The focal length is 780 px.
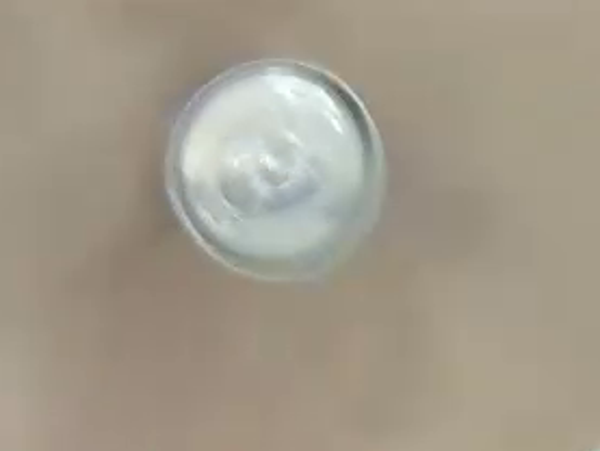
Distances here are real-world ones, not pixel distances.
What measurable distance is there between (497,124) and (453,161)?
2.6 centimetres

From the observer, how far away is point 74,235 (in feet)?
1.045

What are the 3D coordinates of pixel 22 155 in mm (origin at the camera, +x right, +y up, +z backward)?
(-115, 29, -310)

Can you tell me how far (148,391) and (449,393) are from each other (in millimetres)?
138

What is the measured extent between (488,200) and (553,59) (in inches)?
2.83

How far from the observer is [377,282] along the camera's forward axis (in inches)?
13.43

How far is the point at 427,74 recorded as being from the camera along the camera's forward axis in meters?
0.330

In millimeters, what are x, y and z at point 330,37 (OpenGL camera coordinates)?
(11, 78, -321)

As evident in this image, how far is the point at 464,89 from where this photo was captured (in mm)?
334

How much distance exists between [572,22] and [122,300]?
235mm

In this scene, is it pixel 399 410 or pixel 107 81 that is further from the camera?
pixel 399 410

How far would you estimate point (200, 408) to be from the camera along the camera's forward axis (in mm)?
338

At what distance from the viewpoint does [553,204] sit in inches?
13.72

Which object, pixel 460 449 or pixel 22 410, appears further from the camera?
pixel 460 449

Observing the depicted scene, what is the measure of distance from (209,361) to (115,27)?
145mm

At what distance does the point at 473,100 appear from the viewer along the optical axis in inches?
13.19

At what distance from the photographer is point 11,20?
0.983 feet

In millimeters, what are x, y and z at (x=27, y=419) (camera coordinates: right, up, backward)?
(-123, -83, -327)

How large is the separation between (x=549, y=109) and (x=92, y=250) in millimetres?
210

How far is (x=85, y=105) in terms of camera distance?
31.1 cm
